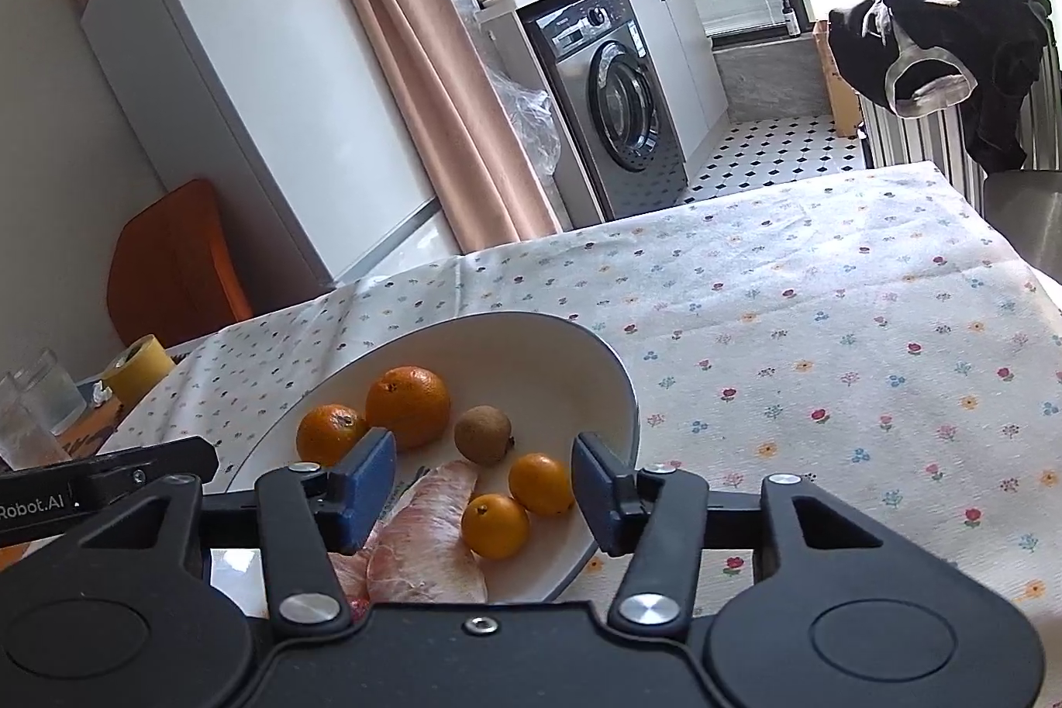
**In the real world, how wide is the small orange fruit at pixel (495, 521)? (Unit: centimeters) Just the number.**
2.5

**Say the depth of the small orange fruit at pixel (495, 521). (Unit: centimeters) Just the number.**
19.8

